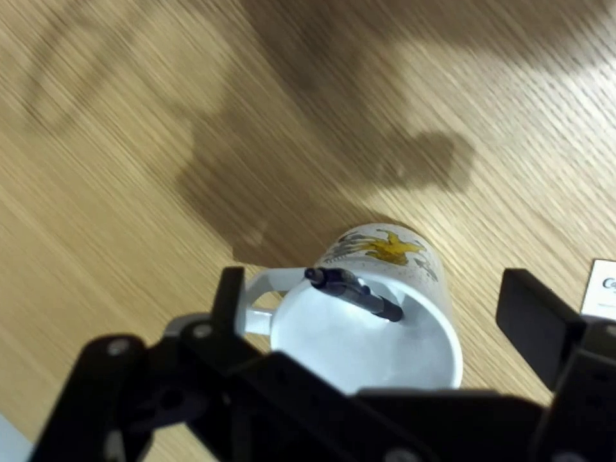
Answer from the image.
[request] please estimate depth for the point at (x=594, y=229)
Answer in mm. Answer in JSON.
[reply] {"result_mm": 265}
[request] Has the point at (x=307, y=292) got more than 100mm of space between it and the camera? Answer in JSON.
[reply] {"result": true}
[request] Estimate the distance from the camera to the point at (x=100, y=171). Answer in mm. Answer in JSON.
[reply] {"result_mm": 341}
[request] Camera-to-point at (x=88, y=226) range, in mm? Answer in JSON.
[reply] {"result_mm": 365}
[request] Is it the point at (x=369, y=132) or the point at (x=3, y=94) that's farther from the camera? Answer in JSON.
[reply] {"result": "point at (x=3, y=94)"}
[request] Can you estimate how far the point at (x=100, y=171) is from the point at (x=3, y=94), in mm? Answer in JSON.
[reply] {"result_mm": 93}
